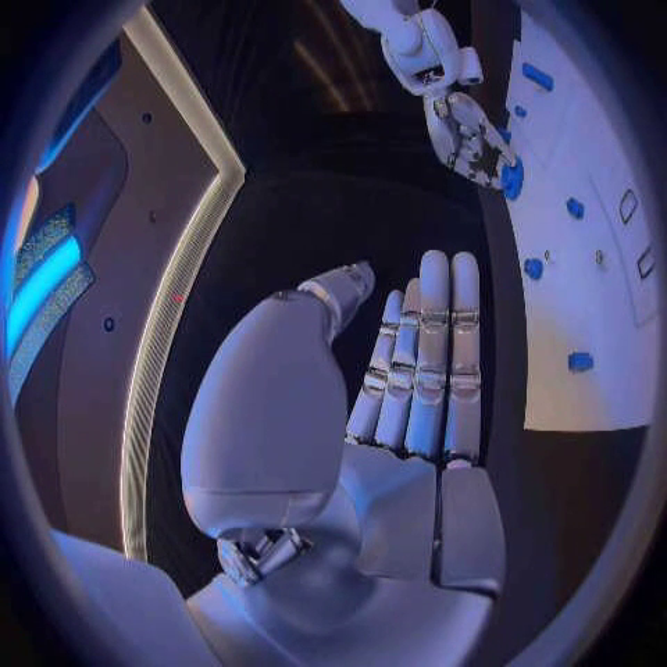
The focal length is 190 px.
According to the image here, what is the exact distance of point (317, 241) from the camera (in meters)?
0.879

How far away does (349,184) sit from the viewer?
92.8 centimetres

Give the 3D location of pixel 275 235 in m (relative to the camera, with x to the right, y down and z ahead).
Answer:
(-0.354, -0.458, 1.005)

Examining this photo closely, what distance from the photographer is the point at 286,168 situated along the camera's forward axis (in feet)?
4.124

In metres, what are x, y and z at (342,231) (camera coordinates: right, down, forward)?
(0.029, -0.390, 0.843)

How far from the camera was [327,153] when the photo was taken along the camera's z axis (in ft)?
3.652

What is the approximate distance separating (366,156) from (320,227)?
20.21 inches

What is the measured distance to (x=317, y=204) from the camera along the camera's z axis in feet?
3.172

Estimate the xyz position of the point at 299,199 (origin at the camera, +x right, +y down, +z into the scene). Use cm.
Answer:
(-23.1, -67.0, 104.4)

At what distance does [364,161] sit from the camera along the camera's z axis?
940 millimetres

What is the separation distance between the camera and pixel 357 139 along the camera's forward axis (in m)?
1.014

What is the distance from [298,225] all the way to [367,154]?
22.57 inches

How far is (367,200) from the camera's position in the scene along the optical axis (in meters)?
0.845

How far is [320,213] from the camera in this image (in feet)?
3.077
